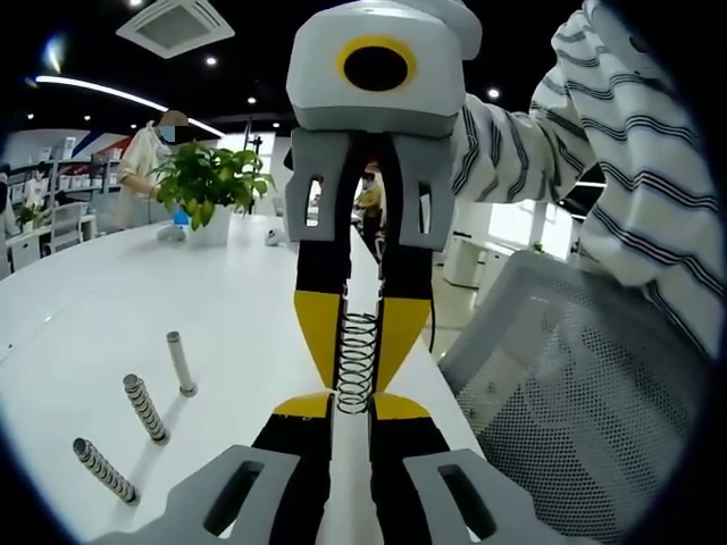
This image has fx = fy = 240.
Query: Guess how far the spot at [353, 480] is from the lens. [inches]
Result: The spot at [353, 480] is at a depth of 4.6 in.
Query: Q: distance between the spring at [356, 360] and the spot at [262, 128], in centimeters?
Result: As the crow flies, the spring at [356, 360] to the spot at [262, 128] is 585.1 cm.
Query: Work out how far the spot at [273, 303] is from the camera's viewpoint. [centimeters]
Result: Relative to the camera, the spot at [273, 303] sits at a depth of 35.0 cm.
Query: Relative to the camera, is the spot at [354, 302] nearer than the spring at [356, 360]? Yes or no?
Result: No
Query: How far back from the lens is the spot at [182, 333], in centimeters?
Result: The spot at [182, 333] sits 22.6 cm from the camera.
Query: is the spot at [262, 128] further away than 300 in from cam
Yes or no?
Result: No
